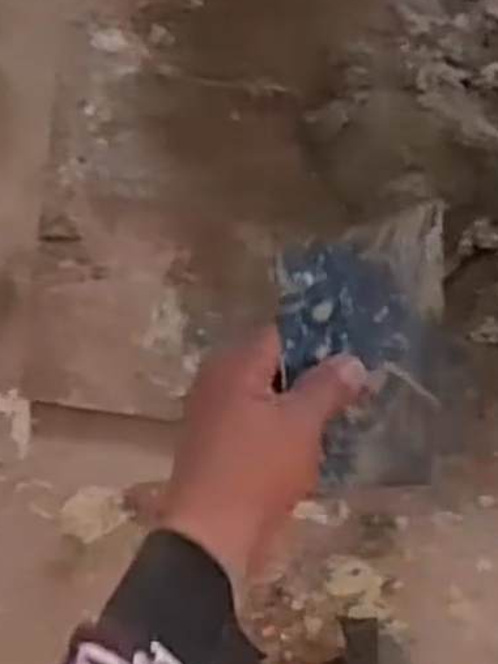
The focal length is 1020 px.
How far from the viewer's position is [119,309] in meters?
0.717

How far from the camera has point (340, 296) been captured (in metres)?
0.510

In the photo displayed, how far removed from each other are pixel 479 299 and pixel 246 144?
192mm

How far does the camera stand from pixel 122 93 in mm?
738

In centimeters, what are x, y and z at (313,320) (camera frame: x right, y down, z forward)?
(3.1, -0.4, 50.4)

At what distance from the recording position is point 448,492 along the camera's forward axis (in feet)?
2.290

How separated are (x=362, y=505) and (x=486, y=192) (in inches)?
8.81

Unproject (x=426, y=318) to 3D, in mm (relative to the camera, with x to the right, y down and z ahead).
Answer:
(93, -6, 540)

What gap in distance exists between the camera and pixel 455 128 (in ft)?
2.085

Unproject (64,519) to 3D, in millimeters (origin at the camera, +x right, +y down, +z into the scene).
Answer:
(-131, 133, 720)

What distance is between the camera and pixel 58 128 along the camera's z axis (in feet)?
2.436

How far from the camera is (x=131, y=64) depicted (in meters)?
0.741

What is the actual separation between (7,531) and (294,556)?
0.212 metres

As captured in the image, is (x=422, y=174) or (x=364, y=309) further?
(x=422, y=174)

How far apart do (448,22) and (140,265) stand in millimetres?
250

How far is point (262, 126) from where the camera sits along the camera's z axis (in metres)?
0.724

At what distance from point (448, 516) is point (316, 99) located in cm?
29.5

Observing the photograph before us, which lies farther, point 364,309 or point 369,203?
point 369,203

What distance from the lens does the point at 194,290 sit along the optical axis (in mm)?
714

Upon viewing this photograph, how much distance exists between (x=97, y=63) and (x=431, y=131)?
0.801 feet
